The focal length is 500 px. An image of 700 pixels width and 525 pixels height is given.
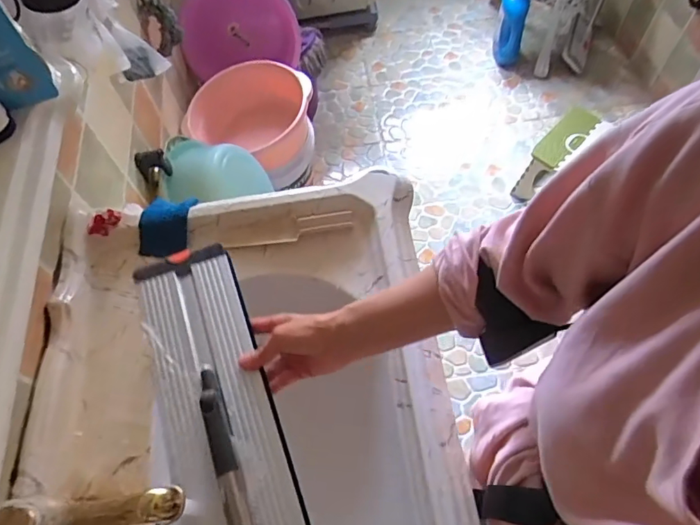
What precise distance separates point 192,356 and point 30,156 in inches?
9.78

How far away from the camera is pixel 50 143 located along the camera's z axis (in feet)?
1.469

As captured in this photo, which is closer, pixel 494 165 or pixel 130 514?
pixel 130 514

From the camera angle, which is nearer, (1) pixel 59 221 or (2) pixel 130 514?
(2) pixel 130 514

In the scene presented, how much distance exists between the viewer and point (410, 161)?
6.319 feet

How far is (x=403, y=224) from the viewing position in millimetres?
700

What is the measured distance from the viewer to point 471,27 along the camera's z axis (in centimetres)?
242.1

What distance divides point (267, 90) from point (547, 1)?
4.425ft

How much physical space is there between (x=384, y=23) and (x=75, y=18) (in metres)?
2.117

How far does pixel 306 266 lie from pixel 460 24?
215.5cm

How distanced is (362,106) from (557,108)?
0.791m

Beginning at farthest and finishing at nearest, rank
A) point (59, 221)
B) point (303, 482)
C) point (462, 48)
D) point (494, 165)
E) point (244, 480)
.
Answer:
point (462, 48) → point (494, 165) → point (303, 482) → point (59, 221) → point (244, 480)

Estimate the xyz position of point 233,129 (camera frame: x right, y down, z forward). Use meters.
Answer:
(-0.350, -0.399, 1.500)

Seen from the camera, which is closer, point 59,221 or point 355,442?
point 59,221

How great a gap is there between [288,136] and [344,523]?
95.1cm

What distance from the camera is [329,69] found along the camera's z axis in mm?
2185

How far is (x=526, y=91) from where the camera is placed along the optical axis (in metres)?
2.068

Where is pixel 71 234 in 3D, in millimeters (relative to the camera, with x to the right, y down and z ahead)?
(-383, -39, 683)

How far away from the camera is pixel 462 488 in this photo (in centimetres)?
53.5

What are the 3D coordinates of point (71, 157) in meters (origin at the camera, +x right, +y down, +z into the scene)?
(-0.408, -0.154, 0.726)

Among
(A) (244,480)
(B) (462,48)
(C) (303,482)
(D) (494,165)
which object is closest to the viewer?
(A) (244,480)

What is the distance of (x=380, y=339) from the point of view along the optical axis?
0.498 m

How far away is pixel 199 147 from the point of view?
3.694 ft
